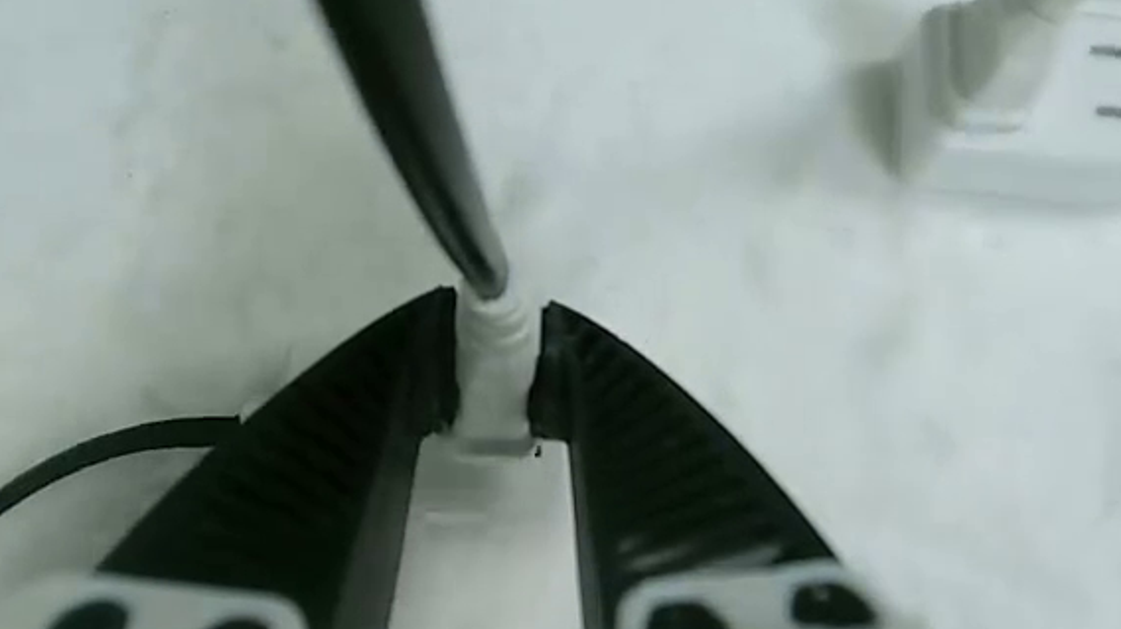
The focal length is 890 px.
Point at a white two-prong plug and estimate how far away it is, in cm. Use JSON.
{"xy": [490, 385], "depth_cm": 12.4}
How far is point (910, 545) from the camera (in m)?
0.148
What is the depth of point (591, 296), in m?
0.168
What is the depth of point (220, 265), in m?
0.176
